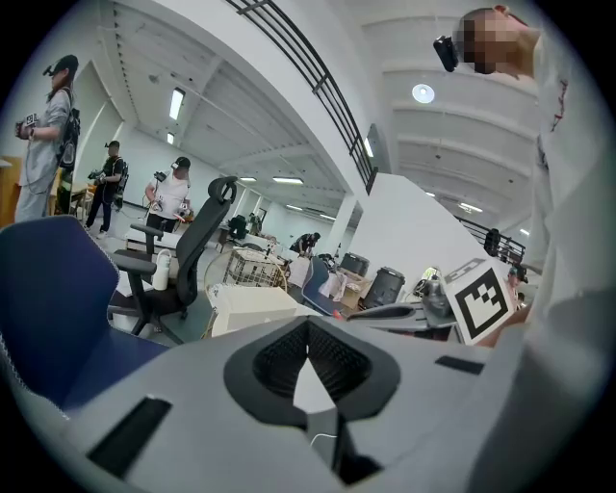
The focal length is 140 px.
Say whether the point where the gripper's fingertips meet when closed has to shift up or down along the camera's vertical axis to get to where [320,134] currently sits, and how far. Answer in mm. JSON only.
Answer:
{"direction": "up", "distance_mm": 1667}

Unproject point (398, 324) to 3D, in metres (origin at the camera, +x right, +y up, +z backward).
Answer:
(0.101, -0.086, -0.134)

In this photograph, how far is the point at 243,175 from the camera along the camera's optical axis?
16.494 ft

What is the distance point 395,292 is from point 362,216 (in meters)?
2.232

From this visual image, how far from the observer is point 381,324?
146 millimetres

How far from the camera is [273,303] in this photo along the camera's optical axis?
465 mm

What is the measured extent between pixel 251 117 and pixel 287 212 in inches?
170.25

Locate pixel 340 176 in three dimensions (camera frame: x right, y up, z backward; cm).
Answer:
(62.6, 135.7, -262.2)

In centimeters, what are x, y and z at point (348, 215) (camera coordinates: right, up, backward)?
(95.3, 73.2, -326.8)

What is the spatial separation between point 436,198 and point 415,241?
19.325ft

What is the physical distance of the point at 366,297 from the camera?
9.379 ft

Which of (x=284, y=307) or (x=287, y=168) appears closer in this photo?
(x=284, y=307)

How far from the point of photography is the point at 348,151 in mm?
2673

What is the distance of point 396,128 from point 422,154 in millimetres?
1565

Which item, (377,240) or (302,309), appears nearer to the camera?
(302,309)

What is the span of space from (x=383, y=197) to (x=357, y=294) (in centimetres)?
277.7

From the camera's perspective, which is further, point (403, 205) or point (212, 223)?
point (403, 205)

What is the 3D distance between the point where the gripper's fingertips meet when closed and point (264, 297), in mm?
424

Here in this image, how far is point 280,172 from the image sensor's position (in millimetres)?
4155

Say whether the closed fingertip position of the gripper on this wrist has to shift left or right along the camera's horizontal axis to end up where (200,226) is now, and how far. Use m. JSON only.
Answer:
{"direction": "left", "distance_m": 0.591}

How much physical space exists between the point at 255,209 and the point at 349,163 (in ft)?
13.932

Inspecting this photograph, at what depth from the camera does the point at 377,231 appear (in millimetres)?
3628

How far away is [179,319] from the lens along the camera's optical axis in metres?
0.884

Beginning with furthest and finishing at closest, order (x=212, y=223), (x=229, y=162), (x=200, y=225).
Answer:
(x=229, y=162)
(x=200, y=225)
(x=212, y=223)

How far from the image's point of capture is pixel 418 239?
3.090 meters

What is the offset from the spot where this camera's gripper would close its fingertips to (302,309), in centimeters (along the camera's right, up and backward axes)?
(-3.2, -24.3, -54.2)

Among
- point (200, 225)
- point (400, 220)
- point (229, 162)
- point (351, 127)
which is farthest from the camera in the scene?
point (229, 162)
